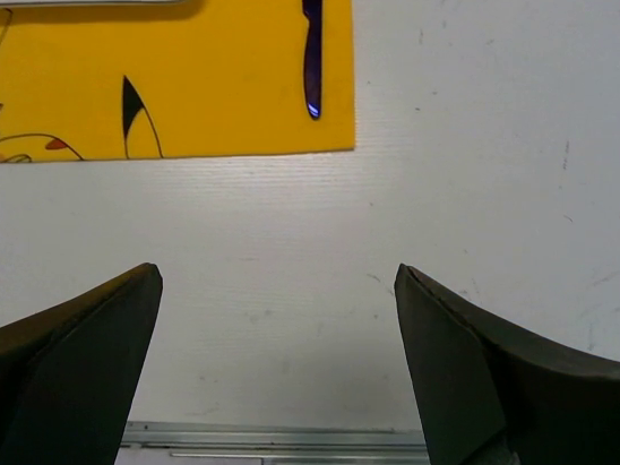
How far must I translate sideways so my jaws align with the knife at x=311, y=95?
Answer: right: 19 mm
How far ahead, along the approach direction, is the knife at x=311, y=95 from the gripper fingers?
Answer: 275 mm
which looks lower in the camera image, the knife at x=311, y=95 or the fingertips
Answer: the fingertips
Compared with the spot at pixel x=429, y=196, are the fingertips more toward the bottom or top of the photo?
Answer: bottom
